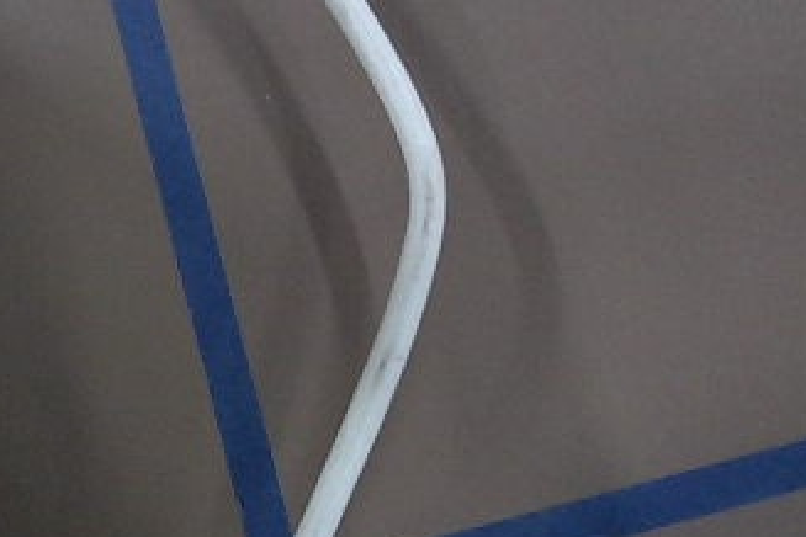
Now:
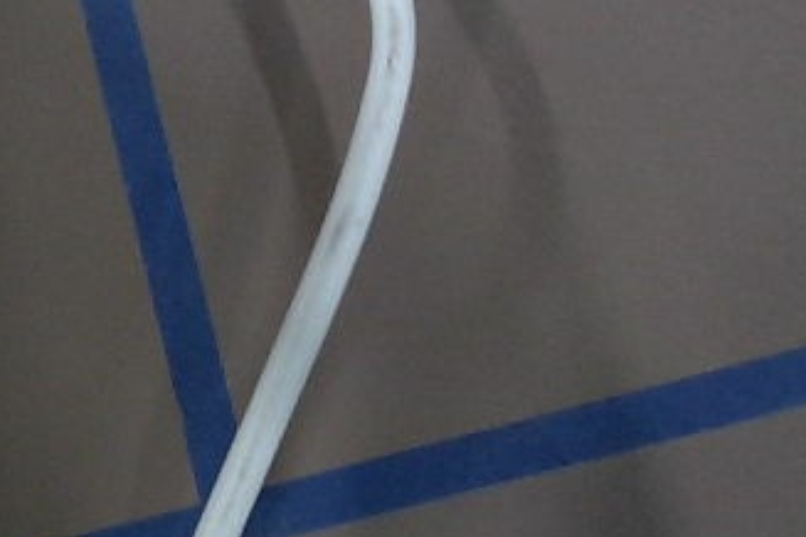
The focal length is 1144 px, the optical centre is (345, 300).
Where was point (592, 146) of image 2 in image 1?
[589, 280]
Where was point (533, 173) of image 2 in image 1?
[539, 302]
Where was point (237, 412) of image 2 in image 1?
[293, 510]
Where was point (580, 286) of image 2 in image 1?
[579, 400]
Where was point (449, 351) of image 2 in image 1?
[470, 454]
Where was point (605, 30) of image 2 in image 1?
[599, 181]
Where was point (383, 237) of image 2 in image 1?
[412, 356]
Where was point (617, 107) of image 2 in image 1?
[610, 246]
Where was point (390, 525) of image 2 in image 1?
out of view
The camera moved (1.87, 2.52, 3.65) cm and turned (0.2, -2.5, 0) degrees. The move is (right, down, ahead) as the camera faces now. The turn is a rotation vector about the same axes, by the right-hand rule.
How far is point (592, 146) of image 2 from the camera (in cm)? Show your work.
In image 1: (589, 280)
Lens distortion: small
With the camera's turn undone = (589, 280) rotated by (-0.2, 2.5, 0) degrees = (642, 284)
Disparity in y = 284 - 146 = 138 px
Pixels from centre = 284 - 300 = -16 px
Depth = (focal length * move down - pixels from centre * move ahead) / disparity = (1144 * 2.52 - (-16) * 3.65) / 138 = (2882.88 - (-58.4)) / 138 = 2941.28 / 138 = 21.3 cm
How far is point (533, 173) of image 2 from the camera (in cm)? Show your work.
In image 1: (539, 302)
Lens distortion: small
With the camera's turn undone = (539, 302) rotated by (-0.2, 2.5, 0) degrees = (591, 306)
Disparity in y = 306 - 173 = 133 px
Pixels from centre = 306 - 300 = 6 px
Depth = (focal length * move down - pixels from centre * move ahead) / disparity = (1144 * 2.52 - 6 * 3.65) / 133 = (2882.88 - 21.9) / 133 = 2860.98 / 133 = 21.5 cm
